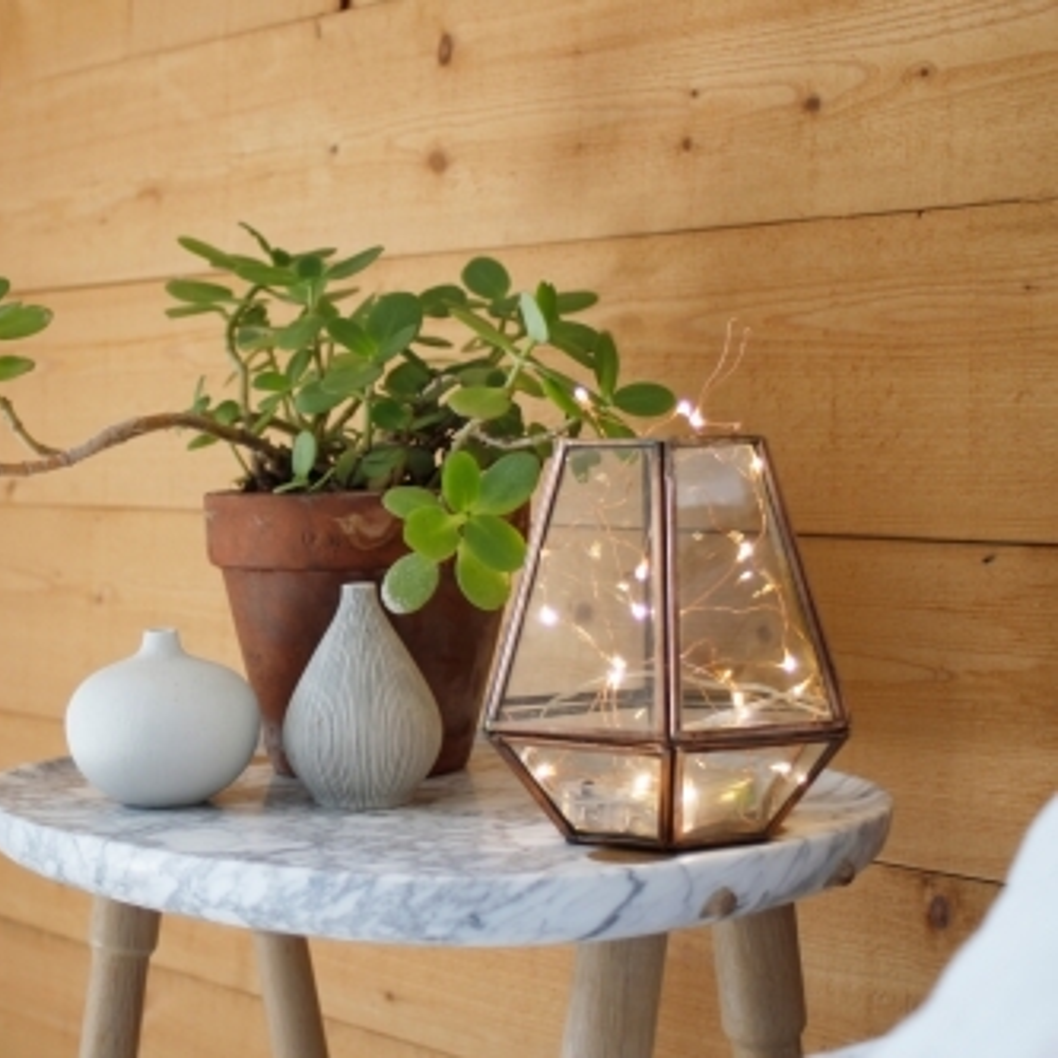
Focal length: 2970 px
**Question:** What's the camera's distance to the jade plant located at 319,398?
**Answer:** 5 feet

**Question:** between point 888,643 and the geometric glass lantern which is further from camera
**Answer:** point 888,643

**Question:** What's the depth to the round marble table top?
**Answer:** 4 feet

